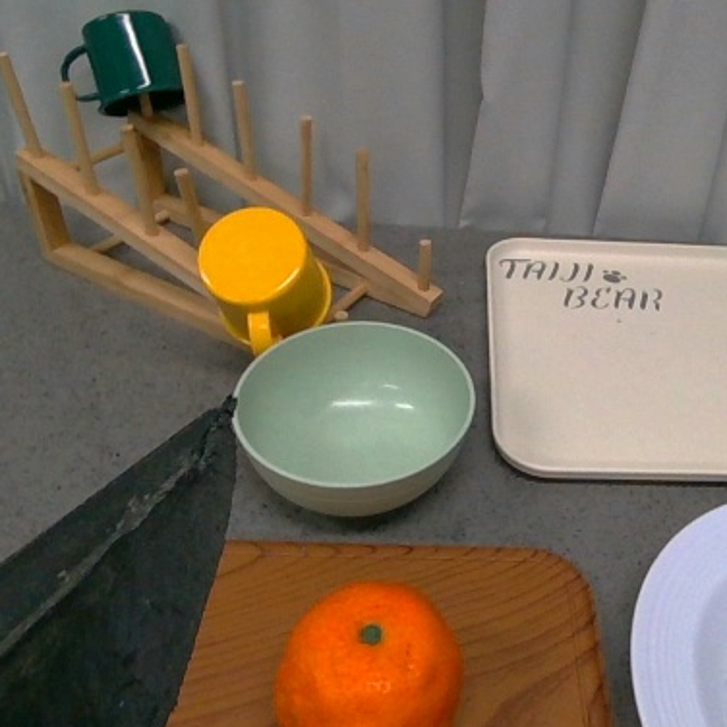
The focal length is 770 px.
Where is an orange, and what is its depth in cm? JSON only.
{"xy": [368, 666], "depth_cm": 28.5}
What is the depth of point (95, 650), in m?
0.070
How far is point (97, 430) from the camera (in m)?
0.484
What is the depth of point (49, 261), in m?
0.644
